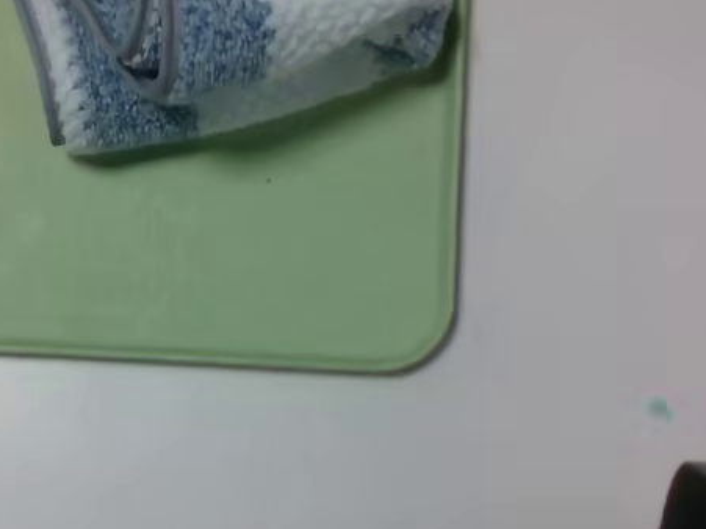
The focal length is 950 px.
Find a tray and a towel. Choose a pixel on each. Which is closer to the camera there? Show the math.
Tray: at (287, 244), depth ~ 43.9 cm
Towel: at (169, 38), depth ~ 36.3 cm
Depths: 36.3 < 43.9
Answer: towel
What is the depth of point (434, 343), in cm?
42.5
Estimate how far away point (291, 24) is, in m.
0.373
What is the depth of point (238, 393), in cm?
43.5
